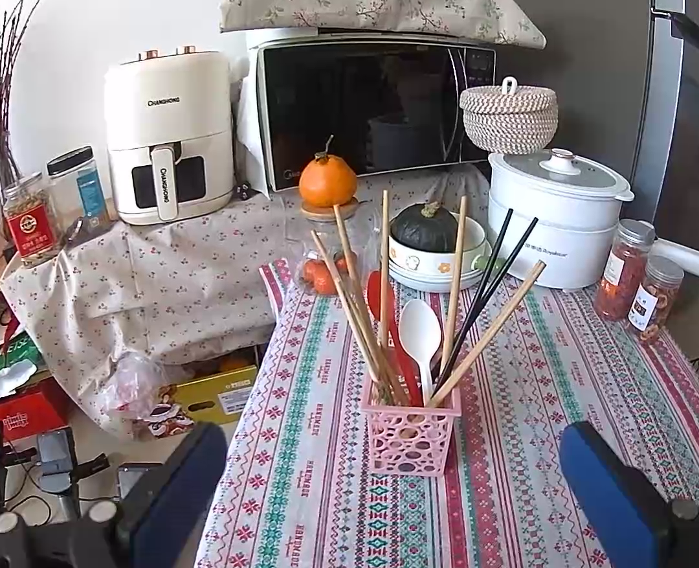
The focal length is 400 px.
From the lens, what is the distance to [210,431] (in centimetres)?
9.5

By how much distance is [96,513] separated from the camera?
2.43 inches

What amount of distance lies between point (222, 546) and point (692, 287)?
1.296 meters

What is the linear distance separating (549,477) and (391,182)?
1.968 feet

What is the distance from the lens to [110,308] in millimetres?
612

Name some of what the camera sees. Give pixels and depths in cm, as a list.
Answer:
- pink holder [412,440]: 30.7 cm

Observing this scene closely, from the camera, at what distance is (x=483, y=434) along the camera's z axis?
36.7 centimetres

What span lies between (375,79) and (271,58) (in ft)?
0.587

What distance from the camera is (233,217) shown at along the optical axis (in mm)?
677

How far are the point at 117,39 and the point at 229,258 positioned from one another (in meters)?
0.571

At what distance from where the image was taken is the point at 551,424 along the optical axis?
36.6 centimetres

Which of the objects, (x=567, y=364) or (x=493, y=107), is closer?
(x=567, y=364)

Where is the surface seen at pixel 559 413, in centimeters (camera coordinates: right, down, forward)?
(22.9, 14.1, 37.7)

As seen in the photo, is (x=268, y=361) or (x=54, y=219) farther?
(x=54, y=219)

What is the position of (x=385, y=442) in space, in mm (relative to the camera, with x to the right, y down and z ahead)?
(28, 132, 313)

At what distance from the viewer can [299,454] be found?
0.363 meters

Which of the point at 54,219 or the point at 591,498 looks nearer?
the point at 591,498

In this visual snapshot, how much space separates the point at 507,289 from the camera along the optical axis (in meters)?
0.581
